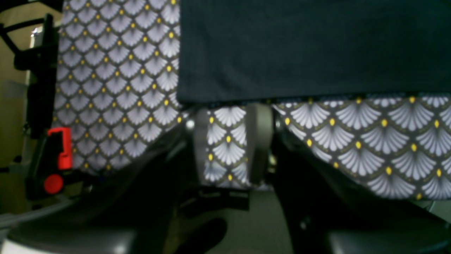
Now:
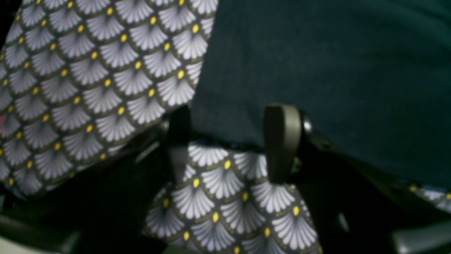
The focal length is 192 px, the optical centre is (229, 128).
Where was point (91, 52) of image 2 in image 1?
[115, 72]
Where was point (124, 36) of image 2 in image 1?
[131, 55]
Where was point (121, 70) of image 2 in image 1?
[134, 78]
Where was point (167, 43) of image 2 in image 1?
[156, 51]
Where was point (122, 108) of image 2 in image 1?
[139, 102]
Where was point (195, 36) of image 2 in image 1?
[172, 40]
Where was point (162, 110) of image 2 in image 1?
[163, 95]
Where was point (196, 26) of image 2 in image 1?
[171, 33]
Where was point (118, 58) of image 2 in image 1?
[130, 70]
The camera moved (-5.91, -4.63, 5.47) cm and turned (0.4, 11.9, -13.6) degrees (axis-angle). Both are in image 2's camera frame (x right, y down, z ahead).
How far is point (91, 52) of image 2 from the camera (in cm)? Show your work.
Same point in image 1: (115, 72)
Lens distortion: small
Without the rotation = (115, 72) rotated by (-0.4, -11.9, 13.6) degrees = (74, 31)
Shift in y = 31 − 52 = -21 px
Pixels from centre = 31 − 128 = -97 px
Depth = (focal length × move down − pixels from centre × move ahead) / shift = (192 × (-4.63) − (-97) × 5.47) / (-21) = (-888.96 − (-530.59)) / (-21) = -358.37 / (-21) = 17.1 cm
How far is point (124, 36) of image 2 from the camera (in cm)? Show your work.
Same point in image 1: (131, 55)
Lens distortion: small
Without the rotation = (131, 55) rotated by (-0.4, -11.9, 13.6) degrees = (99, 18)
Shift in x = 99 − 124 = -25 px
Pixels from centre = 99 − 229 = -130 px
Depth = (focal length × move right − pixels from centre × move ahead) / shift = (192 × (-5.91) − (-130) × 5.47) / (-25) = (-1134.72 − (-711.1)) / (-25) = -423.62 / (-25) = 16.9 cm
